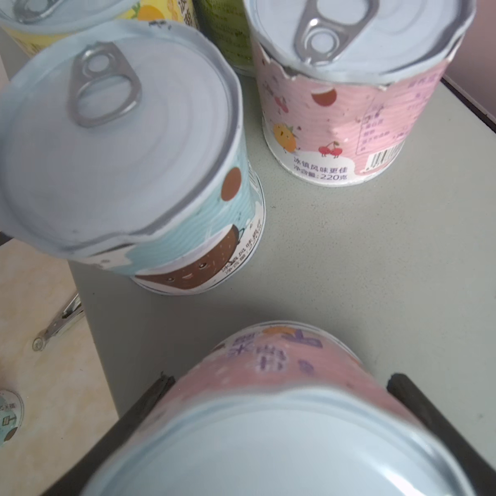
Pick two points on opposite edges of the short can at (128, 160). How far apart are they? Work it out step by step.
Actual size ≈ 7.4 cm
Opposite edges: (92, 264), (178, 23)
Size in pixels = √((178 - 92)² + (264 - 23)²) = 256 px
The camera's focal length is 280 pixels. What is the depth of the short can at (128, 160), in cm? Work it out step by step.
Depth = focal length · actual size / size in pixels = 280 · 7.4 / 256 = 8.1 cm
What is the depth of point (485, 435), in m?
0.10
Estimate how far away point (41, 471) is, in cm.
40.6
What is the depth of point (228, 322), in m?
0.12
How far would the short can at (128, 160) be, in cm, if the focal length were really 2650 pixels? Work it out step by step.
Depth = focal length · actual size / size in pixels = 2650 · 7.4 / 256 = 76.6 cm
